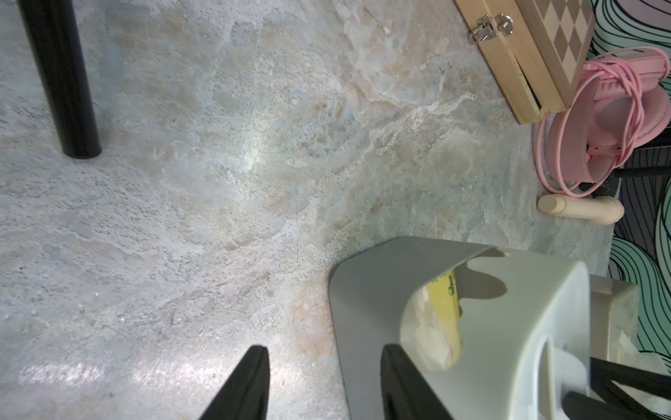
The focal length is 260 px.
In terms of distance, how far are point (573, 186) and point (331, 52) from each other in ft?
1.544

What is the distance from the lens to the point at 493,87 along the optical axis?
339 mm

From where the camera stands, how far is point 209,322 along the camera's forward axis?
0.562ft

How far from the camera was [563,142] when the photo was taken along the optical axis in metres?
0.390

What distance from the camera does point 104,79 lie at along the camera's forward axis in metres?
0.139

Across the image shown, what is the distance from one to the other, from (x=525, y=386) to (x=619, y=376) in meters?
0.119

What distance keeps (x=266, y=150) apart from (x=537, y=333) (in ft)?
0.619

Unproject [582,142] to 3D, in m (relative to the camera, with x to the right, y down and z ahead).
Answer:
(0.338, -0.087, 0.370)

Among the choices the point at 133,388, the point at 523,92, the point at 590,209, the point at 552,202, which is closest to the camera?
the point at 133,388

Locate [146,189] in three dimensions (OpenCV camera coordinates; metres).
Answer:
(-0.115, -0.012, 0.150)

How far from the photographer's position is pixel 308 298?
21.0 cm

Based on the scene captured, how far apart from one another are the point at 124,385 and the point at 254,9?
0.244 metres

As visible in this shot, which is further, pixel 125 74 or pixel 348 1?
pixel 348 1

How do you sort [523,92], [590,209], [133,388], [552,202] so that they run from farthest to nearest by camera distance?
[590,209] → [552,202] → [523,92] → [133,388]

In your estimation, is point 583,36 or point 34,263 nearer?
point 34,263

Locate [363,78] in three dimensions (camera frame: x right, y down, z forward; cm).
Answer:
(2.4, -10.9, 23.2)

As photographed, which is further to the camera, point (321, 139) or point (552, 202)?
point (552, 202)

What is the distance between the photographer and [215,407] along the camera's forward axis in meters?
0.064

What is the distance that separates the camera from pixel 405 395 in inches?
2.77

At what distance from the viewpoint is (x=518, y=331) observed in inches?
5.08

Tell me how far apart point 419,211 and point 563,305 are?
0.460ft

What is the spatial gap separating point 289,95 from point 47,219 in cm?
16.0

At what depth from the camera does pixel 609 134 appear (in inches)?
17.00
